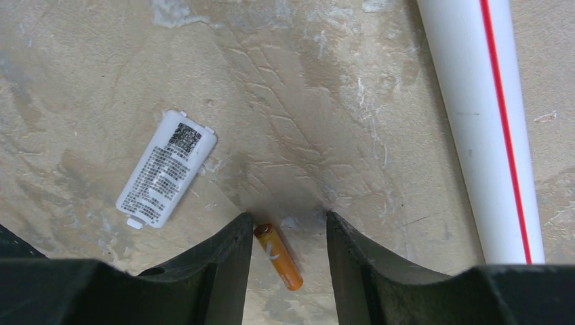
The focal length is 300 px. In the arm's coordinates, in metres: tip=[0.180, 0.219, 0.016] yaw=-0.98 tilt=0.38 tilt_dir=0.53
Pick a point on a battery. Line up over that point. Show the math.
Battery: pixel (266, 235)
Spot straight below the gripper: (289, 215)
Error right in the picture ≈ -0.011 m
Error up in the picture ≈ -0.008 m
Picture right, in the arm's axes = (cos(yaw), sin(yaw)) = (cos(-0.98), sin(-0.98)) = (0.557, -0.830)
Picture up, in the arm's axes = (-sin(yaw), cos(yaw)) = (0.830, 0.557)
Move = error right × picture right + error up × picture up = -0.011 × (0.557, -0.830) + (-0.008) × (0.830, 0.557) = (-0.013, 0.005) m
Goal = tip + move = (0.180, 0.219) + (-0.013, 0.005) = (0.167, 0.224) m
Length of the move = √((-0.013)² + 0.005²) = 0.014 m
Already lined up (within 0.02 m)? 0.014 < 0.02, so yes
